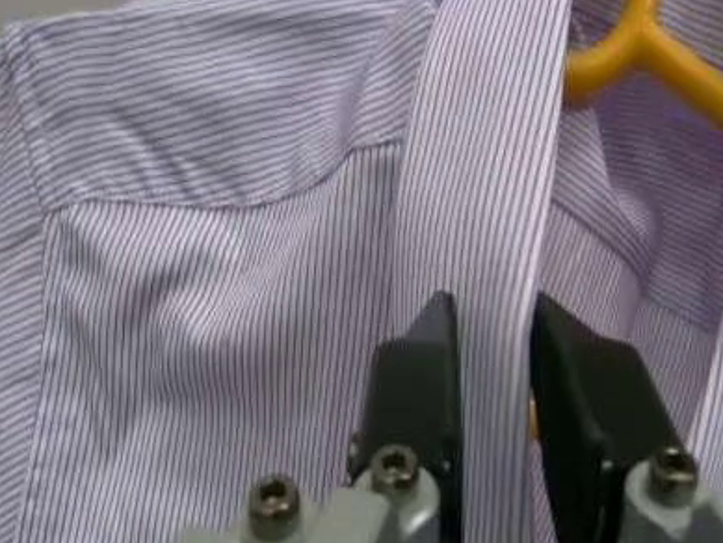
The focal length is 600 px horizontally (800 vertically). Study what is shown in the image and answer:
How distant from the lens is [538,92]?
0.145 m

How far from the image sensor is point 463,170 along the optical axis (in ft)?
0.484

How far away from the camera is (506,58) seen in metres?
0.150

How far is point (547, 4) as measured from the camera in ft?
0.498

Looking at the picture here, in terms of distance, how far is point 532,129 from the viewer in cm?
14.3

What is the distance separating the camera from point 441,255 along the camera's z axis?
5.82 inches
